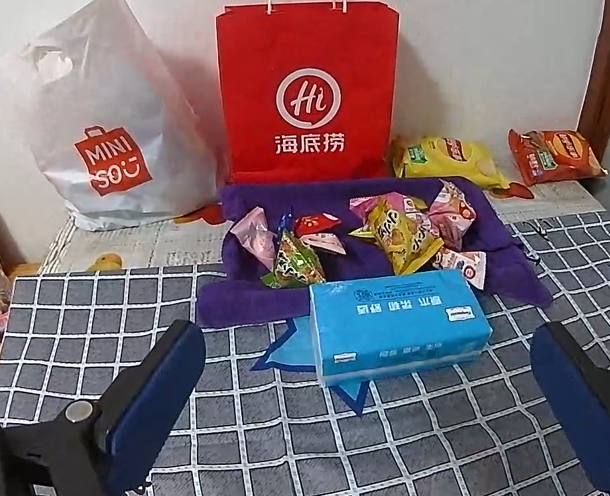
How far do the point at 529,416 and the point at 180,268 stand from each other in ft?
1.363

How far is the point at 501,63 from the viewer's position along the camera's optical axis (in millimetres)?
604

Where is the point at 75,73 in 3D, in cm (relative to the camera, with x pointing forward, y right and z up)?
(38.1, -27.1, 18.6)

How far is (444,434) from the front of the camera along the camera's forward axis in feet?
1.042

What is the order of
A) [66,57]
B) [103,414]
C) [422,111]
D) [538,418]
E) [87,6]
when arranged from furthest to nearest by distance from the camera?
[422,111], [66,57], [87,6], [538,418], [103,414]

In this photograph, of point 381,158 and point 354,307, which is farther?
point 381,158

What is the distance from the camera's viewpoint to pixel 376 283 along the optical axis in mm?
386

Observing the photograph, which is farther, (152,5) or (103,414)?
(152,5)

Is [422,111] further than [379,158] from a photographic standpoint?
Yes

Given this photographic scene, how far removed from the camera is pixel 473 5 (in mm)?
537

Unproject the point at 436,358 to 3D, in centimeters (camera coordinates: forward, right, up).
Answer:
(35.7, 11.9, -10.5)

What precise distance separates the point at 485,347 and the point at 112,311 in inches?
16.37

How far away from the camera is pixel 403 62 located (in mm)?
598

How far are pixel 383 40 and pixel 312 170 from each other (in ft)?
0.686

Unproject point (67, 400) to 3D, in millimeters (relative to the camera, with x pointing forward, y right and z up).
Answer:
(348, -249, -159)

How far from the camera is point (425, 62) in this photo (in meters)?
0.600

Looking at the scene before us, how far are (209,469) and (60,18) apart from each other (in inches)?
25.26

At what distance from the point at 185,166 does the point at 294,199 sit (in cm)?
15.9

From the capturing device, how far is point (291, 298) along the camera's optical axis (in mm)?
417

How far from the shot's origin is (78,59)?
0.371 m

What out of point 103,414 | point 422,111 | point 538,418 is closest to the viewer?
point 103,414

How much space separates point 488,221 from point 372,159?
0.613 ft

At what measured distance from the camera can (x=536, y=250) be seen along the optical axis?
48.1 cm
